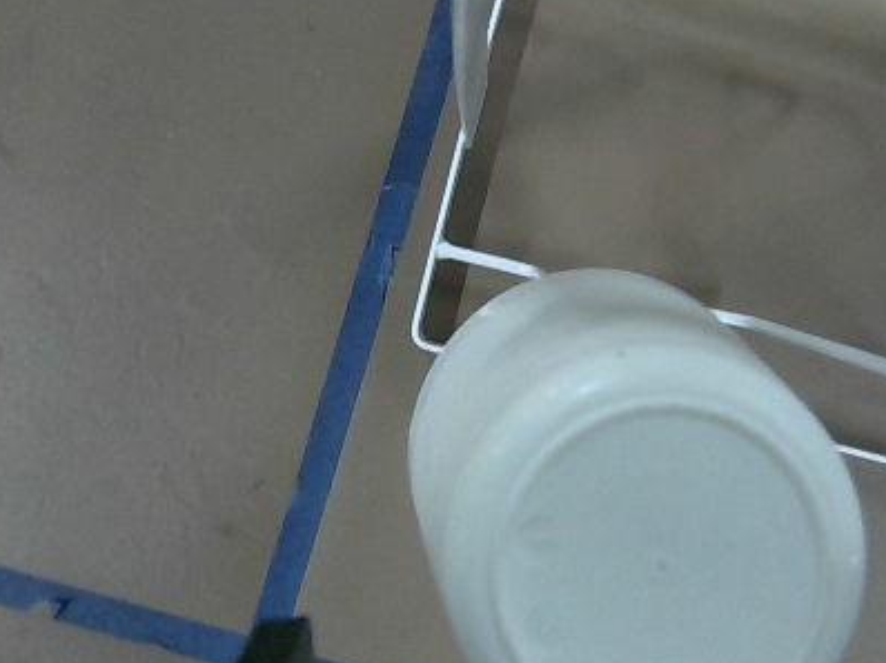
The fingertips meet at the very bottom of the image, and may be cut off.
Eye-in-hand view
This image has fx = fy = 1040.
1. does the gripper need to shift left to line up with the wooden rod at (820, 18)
No
